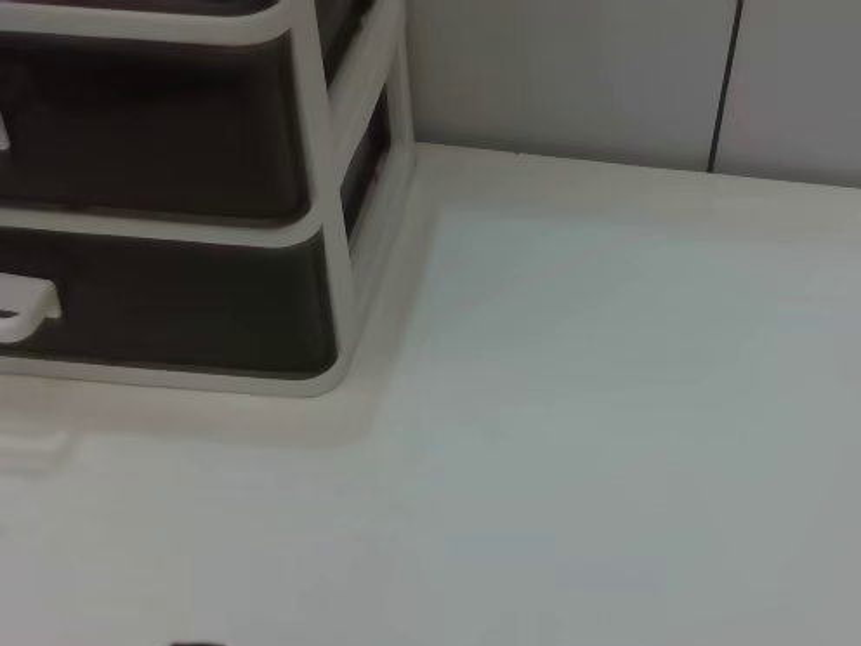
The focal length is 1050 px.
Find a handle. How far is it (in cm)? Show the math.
Location: (25, 296)
Edge pixels: (30, 278), (30, 336)
Size in the image = 336 - 278 = 58 px
Physical size ~ 2.4 cm
Depth = focal length * physical size / size in the image = 1050 * 2.4 / 58 = 43.4 cm
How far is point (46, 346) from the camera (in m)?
0.479
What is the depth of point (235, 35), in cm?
36.8
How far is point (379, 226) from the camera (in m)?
0.555
